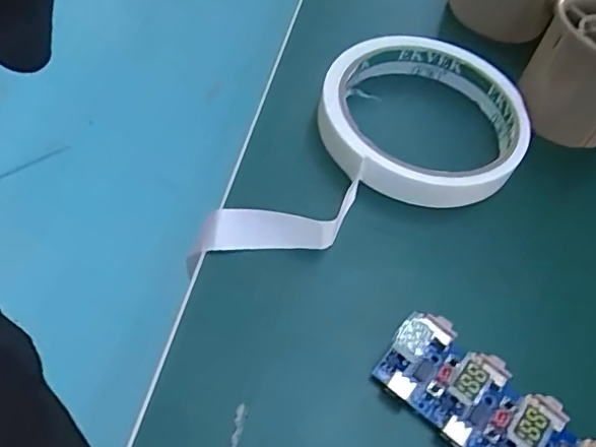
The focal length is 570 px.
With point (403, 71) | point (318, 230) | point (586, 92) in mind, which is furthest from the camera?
point (403, 71)

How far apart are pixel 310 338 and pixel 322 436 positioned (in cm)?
3.4

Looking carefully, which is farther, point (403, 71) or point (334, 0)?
point (334, 0)

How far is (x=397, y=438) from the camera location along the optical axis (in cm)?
18.9

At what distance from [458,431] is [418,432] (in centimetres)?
1.3

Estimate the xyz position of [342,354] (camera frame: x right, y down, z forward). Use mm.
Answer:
(16, 47, 207)

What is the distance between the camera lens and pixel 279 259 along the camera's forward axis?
221mm

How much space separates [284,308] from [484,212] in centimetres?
10.6

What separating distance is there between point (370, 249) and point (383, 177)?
0.098 ft

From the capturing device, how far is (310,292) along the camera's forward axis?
0.220 m

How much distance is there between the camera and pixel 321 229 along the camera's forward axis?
8.34 inches

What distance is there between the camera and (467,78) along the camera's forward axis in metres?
0.279

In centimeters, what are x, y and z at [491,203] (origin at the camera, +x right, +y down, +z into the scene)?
(8.8, -0.9, 25.9)

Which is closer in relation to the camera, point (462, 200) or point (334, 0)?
point (462, 200)

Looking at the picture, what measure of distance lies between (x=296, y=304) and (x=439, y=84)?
144 millimetres

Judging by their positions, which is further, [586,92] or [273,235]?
[586,92]

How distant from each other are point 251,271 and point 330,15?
1.745 feet

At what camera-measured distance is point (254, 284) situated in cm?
21.5

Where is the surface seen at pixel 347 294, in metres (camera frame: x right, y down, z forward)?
(0.019, 0.028, 0.225)

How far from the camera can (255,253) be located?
21.7 centimetres

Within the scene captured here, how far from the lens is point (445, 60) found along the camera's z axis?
279mm

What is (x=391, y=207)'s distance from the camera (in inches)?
9.45

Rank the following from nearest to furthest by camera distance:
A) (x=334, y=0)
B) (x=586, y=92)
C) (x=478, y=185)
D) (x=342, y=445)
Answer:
(x=342, y=445)
(x=478, y=185)
(x=586, y=92)
(x=334, y=0)
